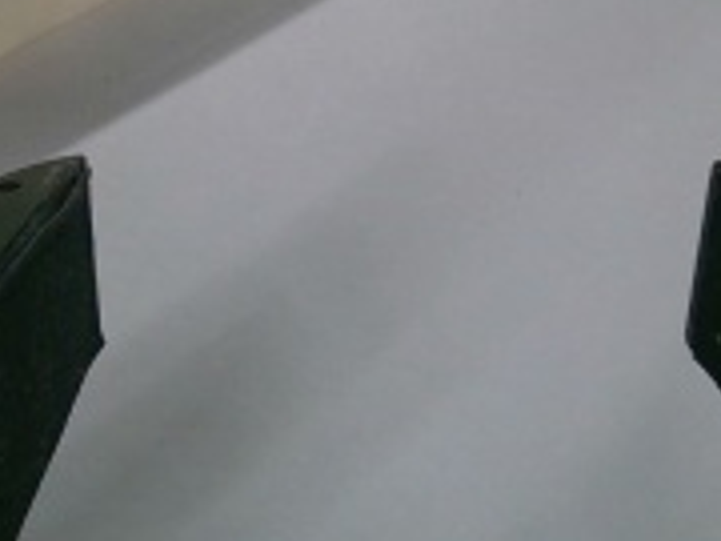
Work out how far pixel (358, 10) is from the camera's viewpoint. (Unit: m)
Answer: 0.188 meters
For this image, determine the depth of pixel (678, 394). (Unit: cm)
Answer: 16.9 centimeters
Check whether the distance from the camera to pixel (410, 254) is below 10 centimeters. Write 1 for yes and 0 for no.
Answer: 0
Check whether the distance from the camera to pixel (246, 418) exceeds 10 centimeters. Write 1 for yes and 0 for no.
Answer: 1
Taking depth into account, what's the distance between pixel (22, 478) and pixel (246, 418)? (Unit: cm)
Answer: 6.8 centimeters
